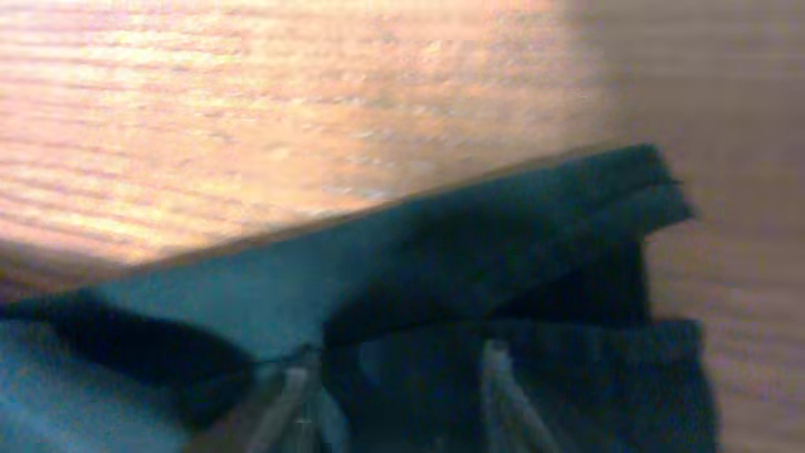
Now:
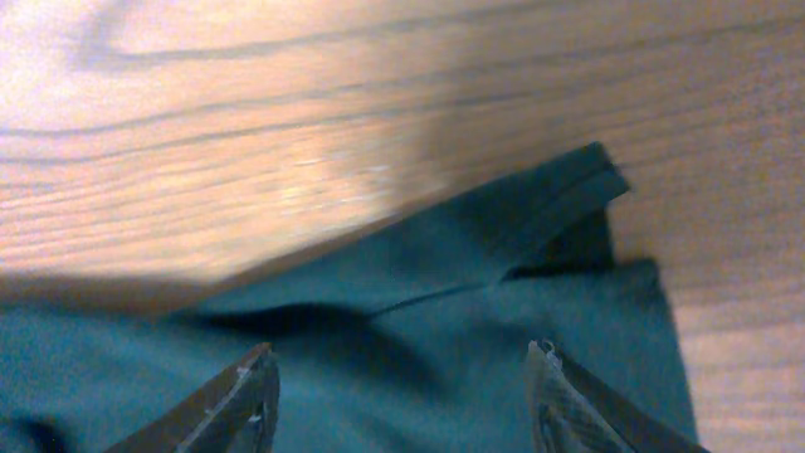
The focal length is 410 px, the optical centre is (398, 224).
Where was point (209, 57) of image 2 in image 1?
out of view
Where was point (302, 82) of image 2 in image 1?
out of view
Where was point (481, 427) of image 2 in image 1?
out of view
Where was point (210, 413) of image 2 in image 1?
on the gripper
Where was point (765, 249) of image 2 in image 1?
out of view
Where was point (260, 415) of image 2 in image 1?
on the gripper
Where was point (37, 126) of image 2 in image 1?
out of view
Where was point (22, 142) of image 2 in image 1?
out of view
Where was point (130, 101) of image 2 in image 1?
out of view
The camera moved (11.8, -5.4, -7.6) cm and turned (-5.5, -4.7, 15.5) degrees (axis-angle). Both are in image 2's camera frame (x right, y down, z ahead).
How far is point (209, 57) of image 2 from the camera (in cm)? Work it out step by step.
Same point in image 1: out of view, so can't triangulate
Depth ≈ 16.0 cm
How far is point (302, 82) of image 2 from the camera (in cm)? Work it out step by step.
Same point in image 1: out of view, so can't triangulate
Depth ≈ 15.1 cm
